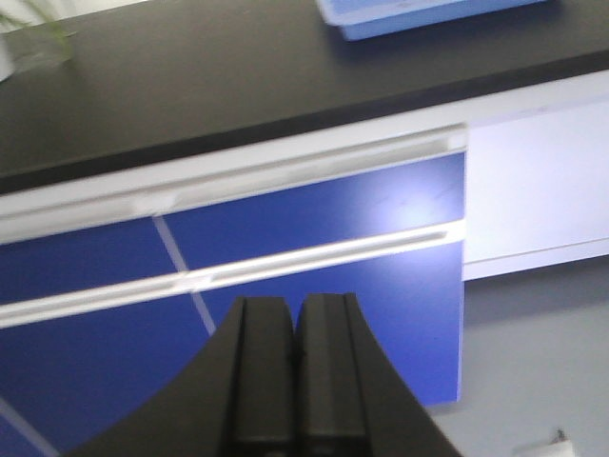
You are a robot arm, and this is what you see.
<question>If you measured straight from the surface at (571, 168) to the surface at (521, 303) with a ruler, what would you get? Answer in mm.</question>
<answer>roughly 370 mm</answer>
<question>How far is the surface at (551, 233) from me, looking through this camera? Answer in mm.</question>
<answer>roughly 1234 mm</answer>
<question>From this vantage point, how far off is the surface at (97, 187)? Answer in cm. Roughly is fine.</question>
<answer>roughly 52 cm</answer>
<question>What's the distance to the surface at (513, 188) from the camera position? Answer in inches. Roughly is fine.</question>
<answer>roughly 44 in</answer>
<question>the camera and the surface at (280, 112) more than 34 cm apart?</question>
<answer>yes</answer>
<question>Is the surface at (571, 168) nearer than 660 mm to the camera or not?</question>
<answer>no</answer>
